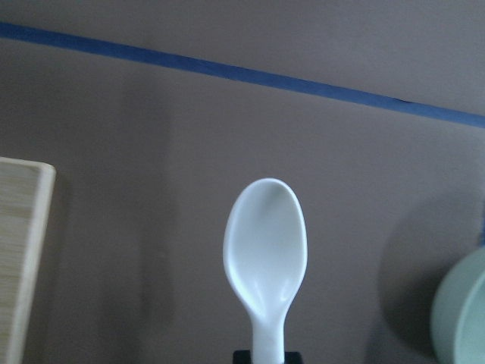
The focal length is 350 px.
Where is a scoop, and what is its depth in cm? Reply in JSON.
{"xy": [265, 238], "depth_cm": 15.6}
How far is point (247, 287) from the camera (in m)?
0.146
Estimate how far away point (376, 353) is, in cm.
26.3
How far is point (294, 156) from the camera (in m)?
0.252
